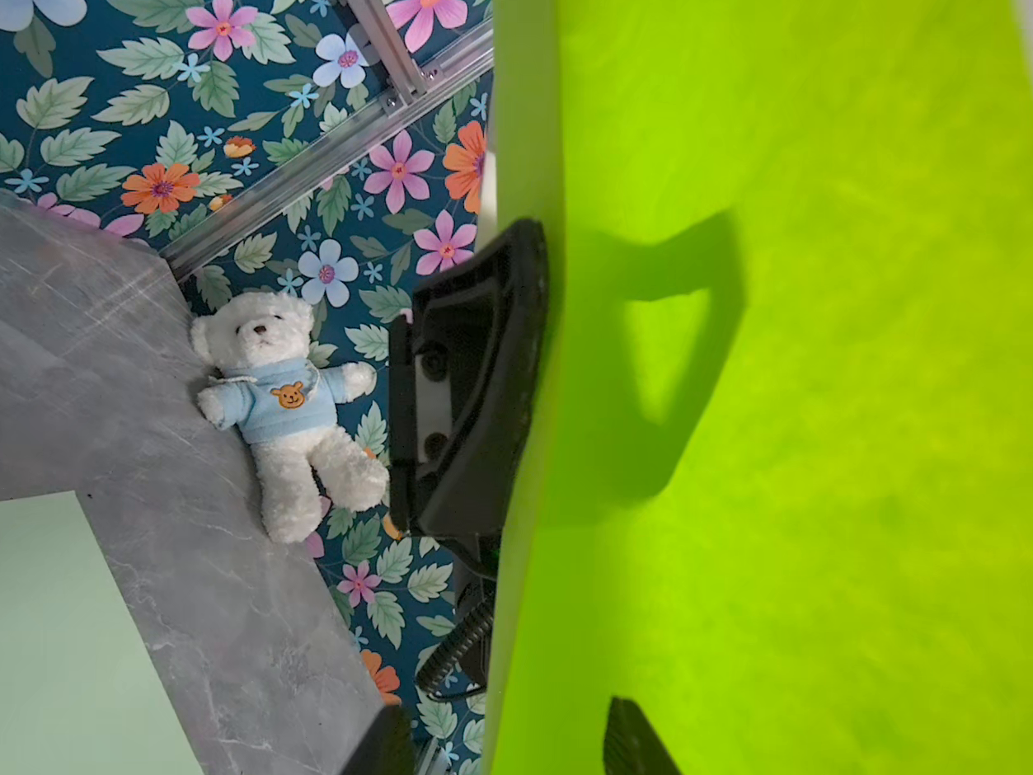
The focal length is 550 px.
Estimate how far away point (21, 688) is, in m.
0.363
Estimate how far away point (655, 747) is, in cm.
8.1
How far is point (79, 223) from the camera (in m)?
0.629
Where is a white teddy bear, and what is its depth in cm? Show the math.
Position in the image: (277, 396)
Endpoints: (236, 297), (354, 511)
Span in pixels = √((354 - 236)² + (511 - 297)²) = 244 px
True span ≈ 30.2 cm
Depth = focal length · true span / span in pixels = 550 · 30.2 / 244 = 68.1 cm
